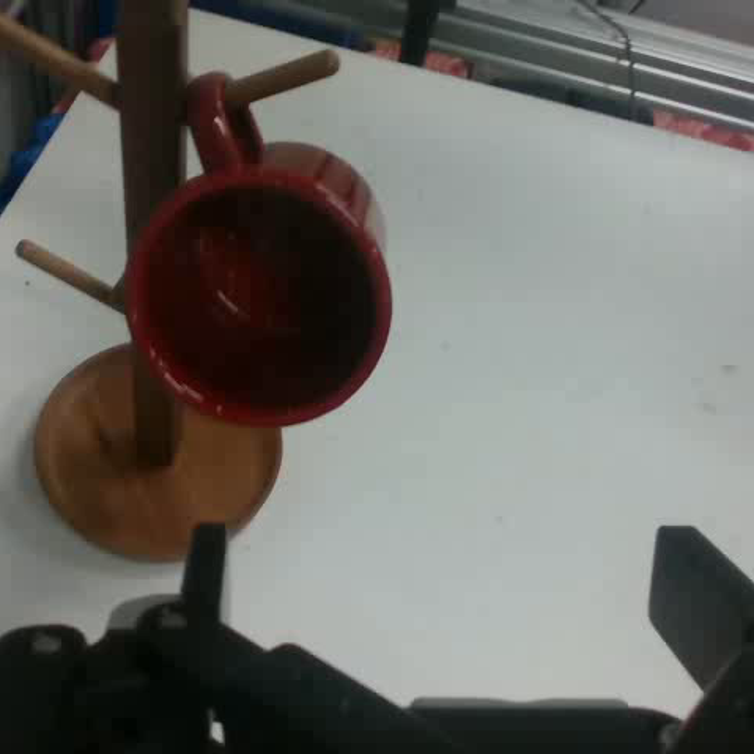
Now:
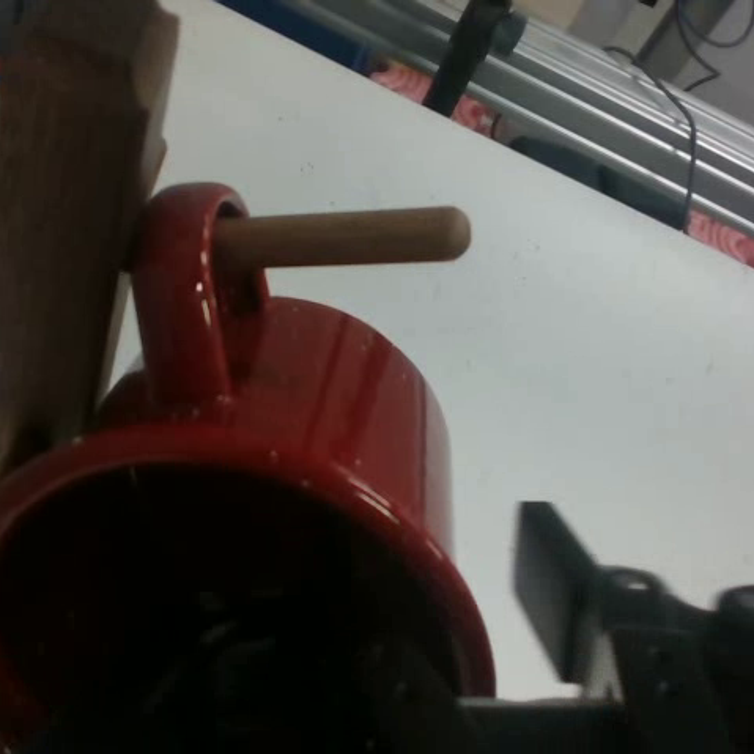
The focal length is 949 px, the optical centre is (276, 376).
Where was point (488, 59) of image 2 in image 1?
[443, 17]
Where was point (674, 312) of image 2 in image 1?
[612, 178]
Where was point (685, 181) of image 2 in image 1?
[628, 83]
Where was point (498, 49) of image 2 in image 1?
[444, 5]
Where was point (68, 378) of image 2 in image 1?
[165, 189]
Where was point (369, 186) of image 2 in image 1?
[356, 128]
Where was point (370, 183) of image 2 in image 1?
[357, 125]
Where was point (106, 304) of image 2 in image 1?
[175, 142]
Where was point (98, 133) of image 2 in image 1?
[161, 44]
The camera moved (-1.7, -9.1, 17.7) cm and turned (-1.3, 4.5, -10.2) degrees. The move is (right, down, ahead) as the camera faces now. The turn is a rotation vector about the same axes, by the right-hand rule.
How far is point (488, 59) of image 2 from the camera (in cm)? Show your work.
In image 1: (443, 17)
Lens distortion: small
Without the rotation = (443, 17) rotated by (1.3, -4.5, 10.2) degrees = (431, 26)
Disparity in x = 431 - 488 = -57 px
Pixels from centre = 431 - 276 = 155 px
Depth = (focal length × move right - pixels from centre × move ahead) / disparity = (949 × (-1.7) - 155 × 17.7) / (-57) = (-1613.3 - 2743.5) / (-57) = -4356.8 / (-57) = 76.4 cm
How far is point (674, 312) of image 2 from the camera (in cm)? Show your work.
In image 1: (612, 178)
Lens distortion: small
Without the rotation = (612, 178) rotated by (1.3, -4.5, 10.2) degrees = (562, 216)
Disparity in x = 562 - 674 = -112 px
Pixels from centre = 562 - 276 = 286 px
Depth = (focal length × move right - pixels from centre × move ahead) / disparity = (949 × (-1.7) - 286 × 17.7) / (-112) = (-1613.3 - 5062.2) / (-112) = -6675.5 / (-112) = 59.6 cm
